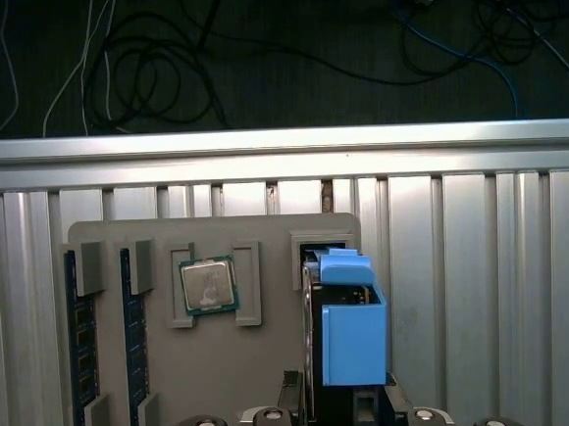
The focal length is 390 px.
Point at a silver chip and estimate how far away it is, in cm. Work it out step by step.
Location: (208, 287)
Endpoints: (183, 288), (231, 282)
Size in pixels = √((231 - 183)² + (288 - 282)²) = 48 px
Real size ≈ 3.3 cm
Distance from the camera = focal length · real size / size in pixels = 390 · 3.3 / 48 = 26.8 cm
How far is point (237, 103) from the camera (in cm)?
109.9
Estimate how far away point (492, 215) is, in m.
0.285
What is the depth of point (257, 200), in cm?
28.1
